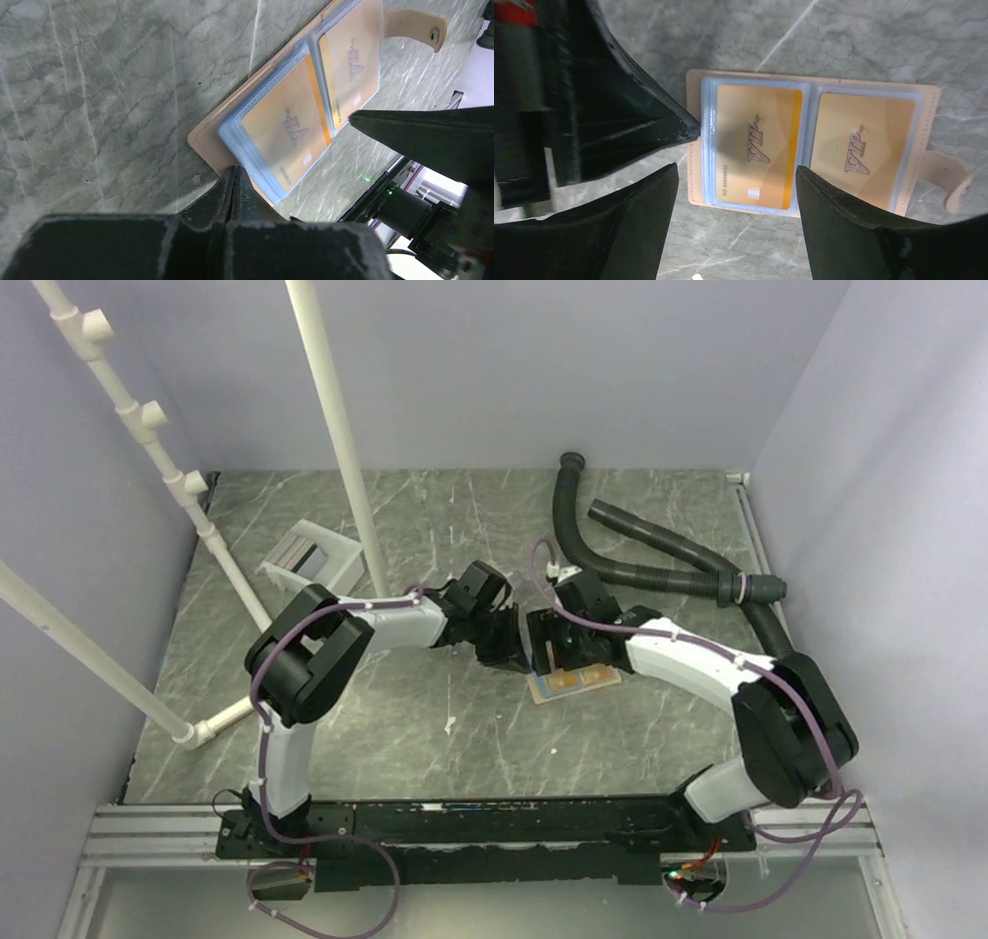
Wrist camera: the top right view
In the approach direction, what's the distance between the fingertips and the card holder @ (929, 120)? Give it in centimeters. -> The card holder @ (929, 120): 2.9 centimeters.
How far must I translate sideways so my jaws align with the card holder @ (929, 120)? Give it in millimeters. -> Looks like 121 millimeters right.
